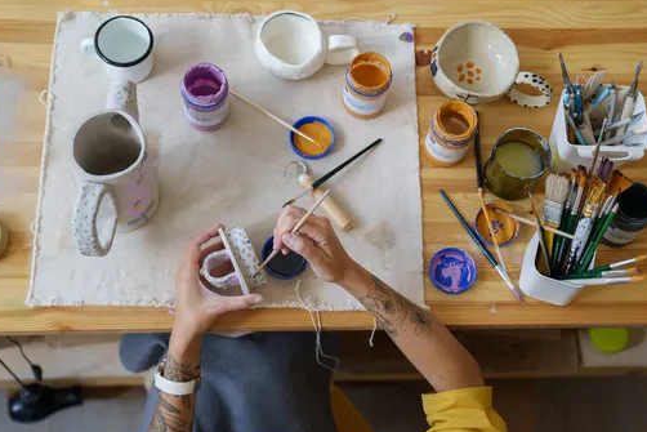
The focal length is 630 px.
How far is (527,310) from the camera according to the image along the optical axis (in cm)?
96

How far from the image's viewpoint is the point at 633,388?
1671 mm

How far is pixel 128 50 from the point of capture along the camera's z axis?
1.03 metres

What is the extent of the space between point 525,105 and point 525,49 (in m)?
0.12

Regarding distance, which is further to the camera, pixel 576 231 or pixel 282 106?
pixel 282 106

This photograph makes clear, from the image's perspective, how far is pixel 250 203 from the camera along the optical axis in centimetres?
99

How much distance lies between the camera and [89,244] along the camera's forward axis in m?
0.82

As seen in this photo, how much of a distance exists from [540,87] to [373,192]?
34 centimetres

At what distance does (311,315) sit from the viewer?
95 cm

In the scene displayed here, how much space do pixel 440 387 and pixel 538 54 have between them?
0.60 m

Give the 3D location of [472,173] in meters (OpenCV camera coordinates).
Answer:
(0.24, -0.07, 1.03)

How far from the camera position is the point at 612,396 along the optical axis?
1.67 metres

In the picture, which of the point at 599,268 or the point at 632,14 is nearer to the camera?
the point at 599,268

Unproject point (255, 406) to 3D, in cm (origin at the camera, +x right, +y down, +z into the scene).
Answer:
(-12, 33, 108)

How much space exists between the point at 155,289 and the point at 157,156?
22 cm

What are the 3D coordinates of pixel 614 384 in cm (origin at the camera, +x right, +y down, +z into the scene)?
(77, 45, 167)

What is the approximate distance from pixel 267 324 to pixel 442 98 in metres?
0.48

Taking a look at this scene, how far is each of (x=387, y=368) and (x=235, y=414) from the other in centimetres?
50

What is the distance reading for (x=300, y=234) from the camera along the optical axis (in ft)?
2.92

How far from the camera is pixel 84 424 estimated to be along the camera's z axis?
159 cm

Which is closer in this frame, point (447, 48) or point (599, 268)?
point (599, 268)
